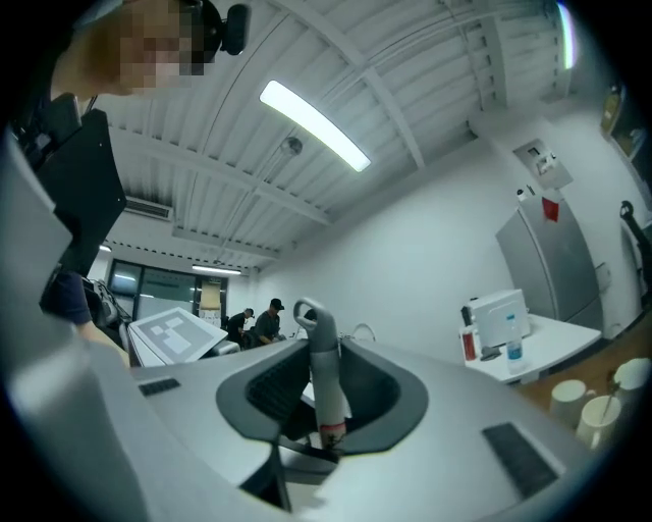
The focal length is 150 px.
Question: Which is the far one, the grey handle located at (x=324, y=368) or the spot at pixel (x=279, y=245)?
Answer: The spot at pixel (x=279, y=245)

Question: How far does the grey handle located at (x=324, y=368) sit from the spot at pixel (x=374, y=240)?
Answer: 7.0 feet

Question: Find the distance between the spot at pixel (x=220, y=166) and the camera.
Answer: 4.8 feet

